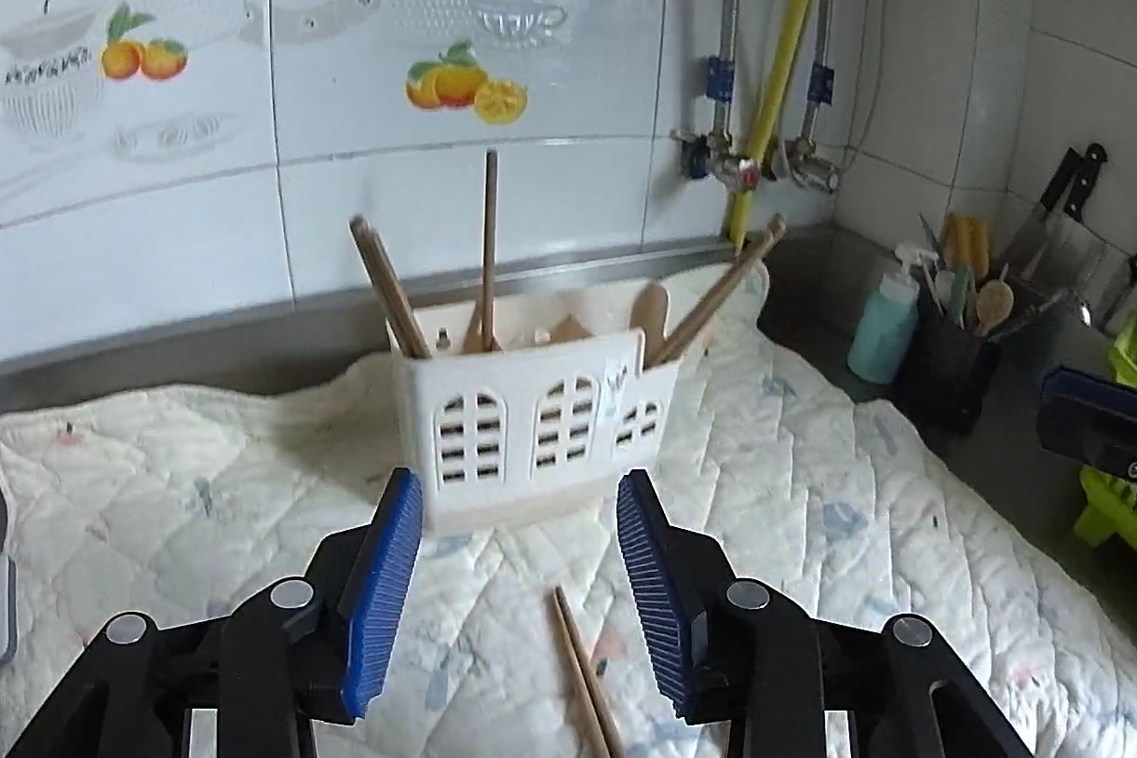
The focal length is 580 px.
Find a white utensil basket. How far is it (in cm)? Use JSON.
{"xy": [521, 432], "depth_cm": 35.0}
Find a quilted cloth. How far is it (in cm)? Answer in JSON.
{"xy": [169, 503], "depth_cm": 36.9}
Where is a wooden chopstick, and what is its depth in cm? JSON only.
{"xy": [382, 277], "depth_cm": 25.9}
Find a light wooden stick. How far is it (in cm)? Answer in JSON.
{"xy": [687, 331], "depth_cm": 36.0}
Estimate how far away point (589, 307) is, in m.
0.400
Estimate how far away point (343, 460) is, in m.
0.431
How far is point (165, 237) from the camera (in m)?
0.362
